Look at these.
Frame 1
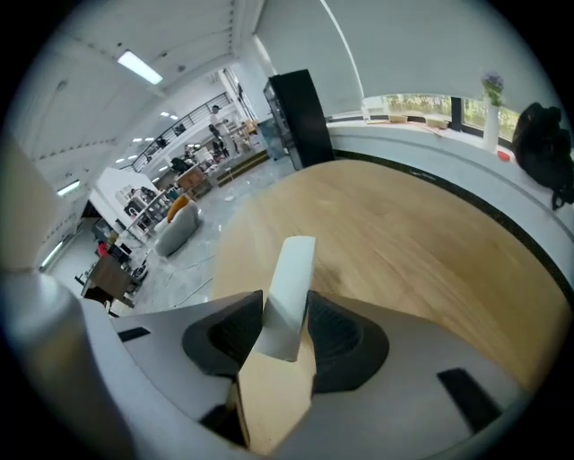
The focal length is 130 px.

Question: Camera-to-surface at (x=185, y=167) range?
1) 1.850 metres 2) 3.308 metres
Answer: 2

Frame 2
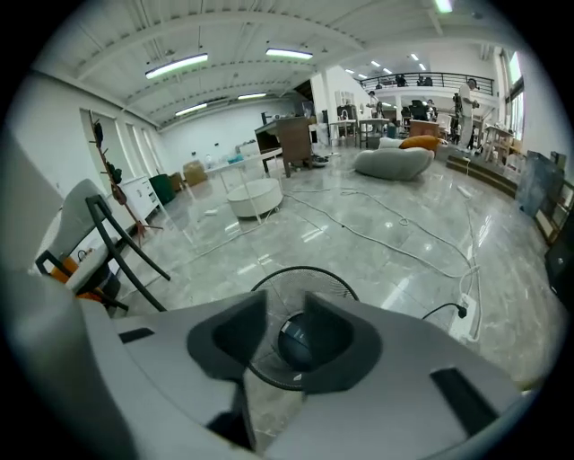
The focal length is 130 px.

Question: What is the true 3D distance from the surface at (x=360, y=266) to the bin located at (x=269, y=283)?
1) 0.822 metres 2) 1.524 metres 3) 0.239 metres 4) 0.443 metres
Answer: 4

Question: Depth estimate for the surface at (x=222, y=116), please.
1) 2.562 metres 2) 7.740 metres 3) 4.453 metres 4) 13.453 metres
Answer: 3

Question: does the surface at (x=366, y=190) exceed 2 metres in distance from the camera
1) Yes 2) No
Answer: 2

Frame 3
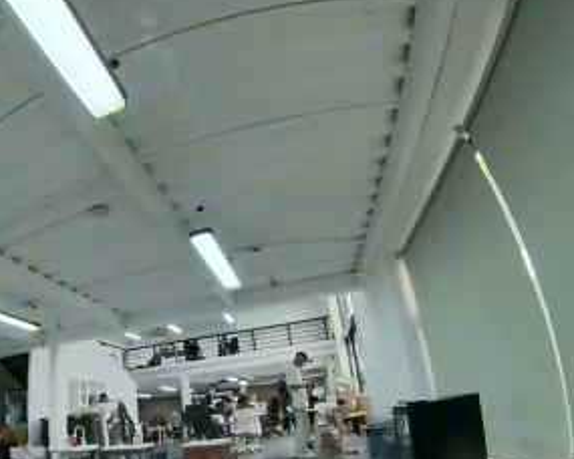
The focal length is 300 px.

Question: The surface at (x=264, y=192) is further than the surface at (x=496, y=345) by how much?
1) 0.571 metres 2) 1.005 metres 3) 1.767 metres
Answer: 2

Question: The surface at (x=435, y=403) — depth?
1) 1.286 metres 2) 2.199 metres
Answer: 1

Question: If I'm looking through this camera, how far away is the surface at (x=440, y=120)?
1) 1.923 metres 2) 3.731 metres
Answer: 1

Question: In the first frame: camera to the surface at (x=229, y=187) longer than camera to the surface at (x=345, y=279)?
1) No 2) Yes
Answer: 2

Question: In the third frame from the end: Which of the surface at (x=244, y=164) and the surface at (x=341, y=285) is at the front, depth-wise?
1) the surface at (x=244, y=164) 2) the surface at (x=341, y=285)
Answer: 2

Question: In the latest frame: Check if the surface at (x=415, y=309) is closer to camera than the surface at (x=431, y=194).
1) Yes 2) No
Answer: 2

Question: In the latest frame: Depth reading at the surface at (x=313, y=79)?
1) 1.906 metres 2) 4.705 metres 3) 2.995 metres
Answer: 1

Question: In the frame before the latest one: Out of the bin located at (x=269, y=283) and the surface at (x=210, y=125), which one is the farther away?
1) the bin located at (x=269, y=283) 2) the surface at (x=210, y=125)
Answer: 2

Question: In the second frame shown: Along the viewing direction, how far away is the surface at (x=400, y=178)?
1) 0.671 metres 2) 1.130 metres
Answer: 2

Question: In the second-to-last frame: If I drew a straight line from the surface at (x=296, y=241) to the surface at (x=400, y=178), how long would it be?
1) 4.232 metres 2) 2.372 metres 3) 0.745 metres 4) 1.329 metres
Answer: 4

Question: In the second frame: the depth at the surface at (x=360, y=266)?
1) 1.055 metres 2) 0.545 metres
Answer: 2

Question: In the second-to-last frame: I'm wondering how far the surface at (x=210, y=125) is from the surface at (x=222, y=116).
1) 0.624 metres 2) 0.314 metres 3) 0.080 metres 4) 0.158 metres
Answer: 1

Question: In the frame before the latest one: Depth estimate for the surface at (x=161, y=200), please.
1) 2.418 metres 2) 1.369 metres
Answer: 1

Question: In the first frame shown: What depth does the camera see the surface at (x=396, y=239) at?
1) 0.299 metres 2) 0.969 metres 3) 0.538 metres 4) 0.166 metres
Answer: 4

